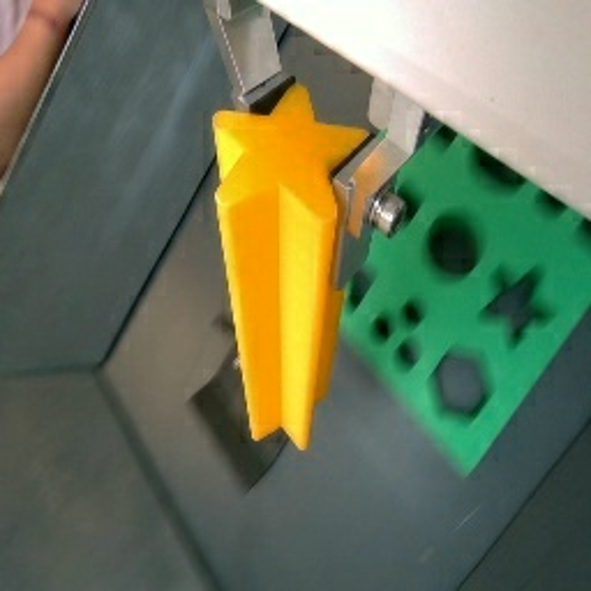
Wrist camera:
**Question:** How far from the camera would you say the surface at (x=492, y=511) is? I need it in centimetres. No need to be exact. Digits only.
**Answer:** 36

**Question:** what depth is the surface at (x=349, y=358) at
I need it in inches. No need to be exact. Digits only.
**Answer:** 17

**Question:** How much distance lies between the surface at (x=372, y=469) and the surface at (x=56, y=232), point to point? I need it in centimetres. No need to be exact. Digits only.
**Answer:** 50

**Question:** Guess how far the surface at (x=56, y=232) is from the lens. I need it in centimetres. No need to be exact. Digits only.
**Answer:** 52

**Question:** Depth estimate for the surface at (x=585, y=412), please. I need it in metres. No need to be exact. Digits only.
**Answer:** 0.34

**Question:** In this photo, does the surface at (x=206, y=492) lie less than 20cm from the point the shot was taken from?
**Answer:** No.

